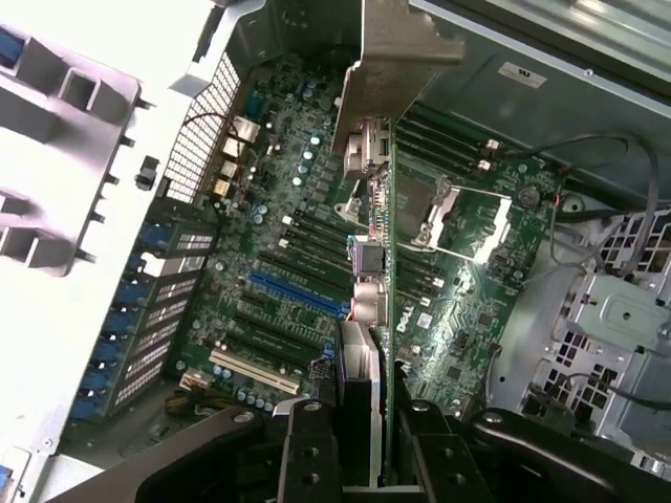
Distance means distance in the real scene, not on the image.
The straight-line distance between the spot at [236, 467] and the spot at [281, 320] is 29.5 cm.
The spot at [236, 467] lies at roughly 9.5 cm from the camera.
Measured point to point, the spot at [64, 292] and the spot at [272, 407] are 23.4 cm apart.
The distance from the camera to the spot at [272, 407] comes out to 38.1 cm.
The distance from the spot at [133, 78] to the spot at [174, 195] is 17.6 cm.
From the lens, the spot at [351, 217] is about 38.6 cm away.
